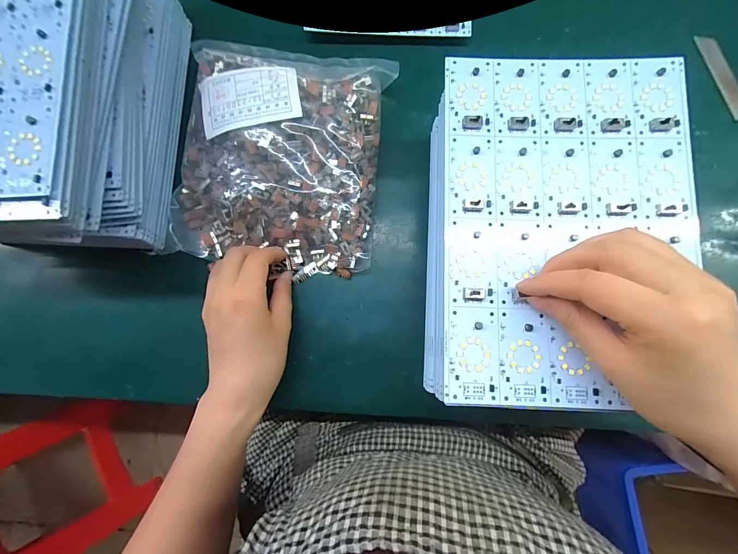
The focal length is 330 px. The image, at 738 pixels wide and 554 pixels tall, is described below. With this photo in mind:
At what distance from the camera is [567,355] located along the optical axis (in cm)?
20.8

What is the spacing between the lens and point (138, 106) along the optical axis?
10.94 inches

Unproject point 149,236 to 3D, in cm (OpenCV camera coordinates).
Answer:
(-19.3, -3.6, 28.7)

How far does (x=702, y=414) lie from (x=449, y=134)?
20.7 cm

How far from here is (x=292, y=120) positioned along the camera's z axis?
0.28 m

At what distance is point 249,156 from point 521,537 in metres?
0.32

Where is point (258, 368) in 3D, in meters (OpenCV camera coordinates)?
(-0.083, 0.068, 0.244)

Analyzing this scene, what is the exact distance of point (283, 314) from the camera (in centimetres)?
27.1

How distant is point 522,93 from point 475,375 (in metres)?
0.20

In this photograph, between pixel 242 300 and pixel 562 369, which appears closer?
pixel 562 369

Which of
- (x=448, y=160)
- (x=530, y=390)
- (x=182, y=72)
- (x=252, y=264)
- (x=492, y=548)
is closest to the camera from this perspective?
(x=492, y=548)

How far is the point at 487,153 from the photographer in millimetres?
228

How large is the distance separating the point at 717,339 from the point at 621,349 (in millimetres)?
37

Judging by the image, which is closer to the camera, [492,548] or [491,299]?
[492,548]

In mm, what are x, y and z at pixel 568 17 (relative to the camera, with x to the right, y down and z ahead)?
(205, -267, 336)

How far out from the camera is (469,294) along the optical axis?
0.21m

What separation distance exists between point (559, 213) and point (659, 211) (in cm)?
6.4

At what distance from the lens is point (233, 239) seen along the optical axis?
304 mm

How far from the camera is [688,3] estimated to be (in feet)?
1.08

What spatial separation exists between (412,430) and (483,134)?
0.27 meters

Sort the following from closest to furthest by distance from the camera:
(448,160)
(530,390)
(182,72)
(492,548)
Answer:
(492,548) → (530,390) → (448,160) → (182,72)

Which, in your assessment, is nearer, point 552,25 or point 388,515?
point 388,515

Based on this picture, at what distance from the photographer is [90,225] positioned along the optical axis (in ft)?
0.75
